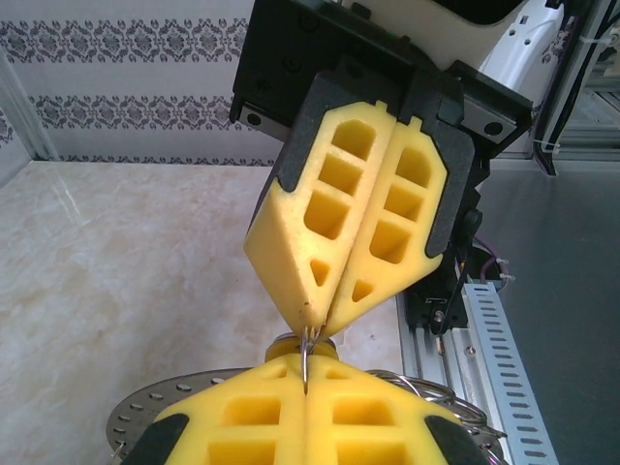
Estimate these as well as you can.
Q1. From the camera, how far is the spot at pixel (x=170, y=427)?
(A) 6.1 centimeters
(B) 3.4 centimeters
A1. A

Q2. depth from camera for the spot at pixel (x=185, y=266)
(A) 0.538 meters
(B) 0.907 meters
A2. A

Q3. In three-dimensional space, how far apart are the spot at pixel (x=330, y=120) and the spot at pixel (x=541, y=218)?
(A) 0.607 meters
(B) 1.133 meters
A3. A

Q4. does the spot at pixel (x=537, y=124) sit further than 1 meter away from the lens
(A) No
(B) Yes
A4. A

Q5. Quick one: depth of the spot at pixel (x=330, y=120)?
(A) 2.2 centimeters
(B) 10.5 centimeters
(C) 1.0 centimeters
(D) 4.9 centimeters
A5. B

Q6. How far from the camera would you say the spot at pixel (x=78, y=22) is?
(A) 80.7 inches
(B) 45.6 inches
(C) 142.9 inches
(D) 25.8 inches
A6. D

